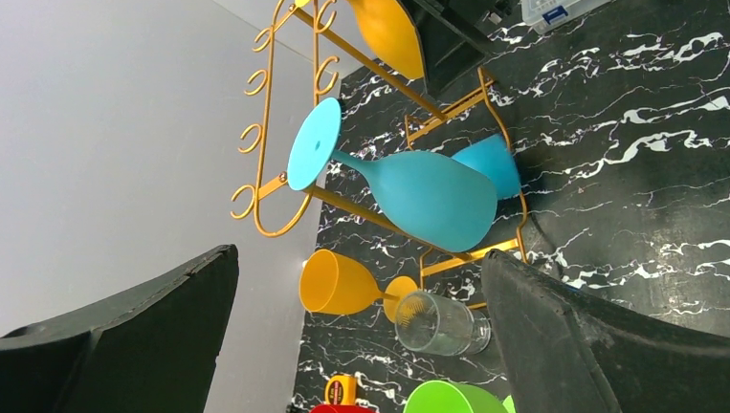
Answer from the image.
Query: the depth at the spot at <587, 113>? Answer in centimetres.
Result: 51.9
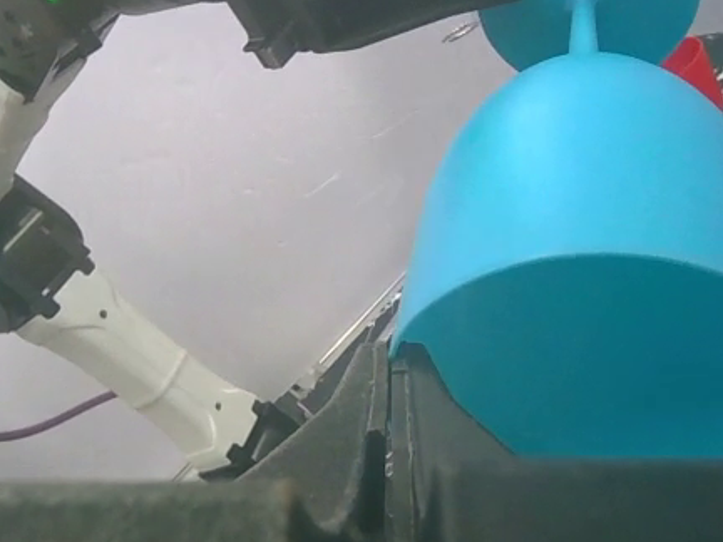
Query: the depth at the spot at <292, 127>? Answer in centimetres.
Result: 96.1
